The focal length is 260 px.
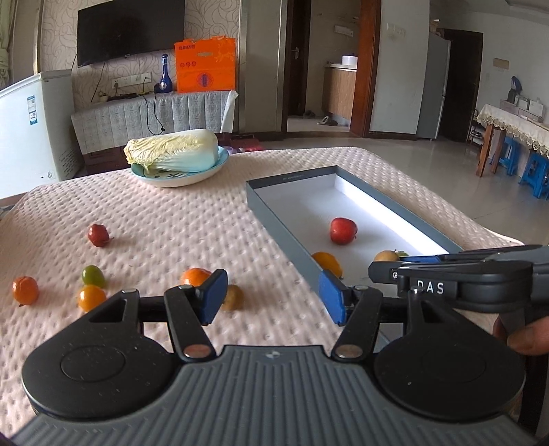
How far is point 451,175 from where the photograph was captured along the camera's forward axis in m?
1.982

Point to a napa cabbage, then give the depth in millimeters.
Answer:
(173, 151), 447 millimeters

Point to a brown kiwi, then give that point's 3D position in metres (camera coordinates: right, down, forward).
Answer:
(233, 297), at (-0.037, 0.076, 0.226)

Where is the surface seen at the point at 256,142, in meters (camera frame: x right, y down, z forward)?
(-0.143, -0.595, 2.047)

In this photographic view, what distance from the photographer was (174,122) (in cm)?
160.2

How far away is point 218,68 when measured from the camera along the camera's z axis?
148.5 centimetres

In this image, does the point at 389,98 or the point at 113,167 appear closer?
the point at 113,167

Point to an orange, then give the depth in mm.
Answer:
(194,275), 226 mm

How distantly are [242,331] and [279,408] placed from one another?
19.0cm

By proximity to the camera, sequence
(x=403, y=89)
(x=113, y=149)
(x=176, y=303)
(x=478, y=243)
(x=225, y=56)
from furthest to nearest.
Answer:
(x=403, y=89) → (x=113, y=149) → (x=225, y=56) → (x=478, y=243) → (x=176, y=303)

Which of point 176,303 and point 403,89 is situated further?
point 403,89

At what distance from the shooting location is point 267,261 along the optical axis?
29.6cm

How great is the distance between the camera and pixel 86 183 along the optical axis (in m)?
0.459

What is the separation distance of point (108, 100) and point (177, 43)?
2.646ft

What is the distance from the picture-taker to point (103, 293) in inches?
8.36

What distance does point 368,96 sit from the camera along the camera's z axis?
2385 mm

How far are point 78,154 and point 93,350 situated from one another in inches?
87.49

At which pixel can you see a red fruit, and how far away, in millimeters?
[98,235], 286 millimeters

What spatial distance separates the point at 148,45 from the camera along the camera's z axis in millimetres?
1497

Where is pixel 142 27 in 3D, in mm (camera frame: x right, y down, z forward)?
(-1020, -1454, 1382)

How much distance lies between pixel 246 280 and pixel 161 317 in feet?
0.611

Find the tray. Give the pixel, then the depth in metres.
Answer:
(275, 220), 0.306 metres
